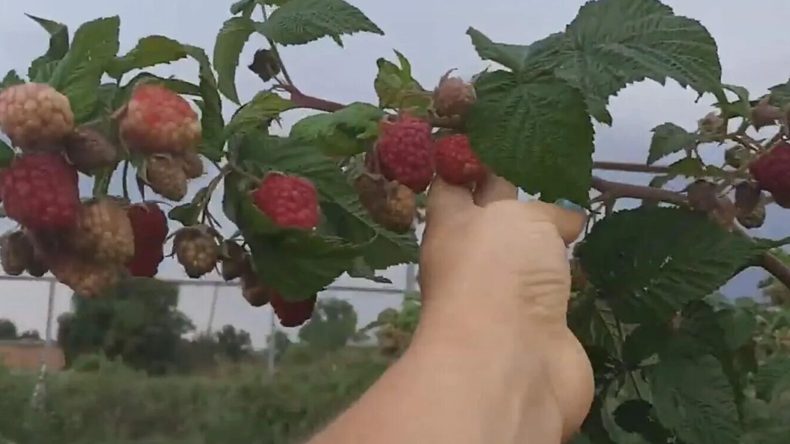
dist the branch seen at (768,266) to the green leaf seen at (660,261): 70 millimetres
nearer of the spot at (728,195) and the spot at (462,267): the spot at (462,267)
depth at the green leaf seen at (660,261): 602 millimetres
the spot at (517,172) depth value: 500 millimetres
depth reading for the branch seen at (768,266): 646 millimetres
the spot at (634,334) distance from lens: 631 millimetres
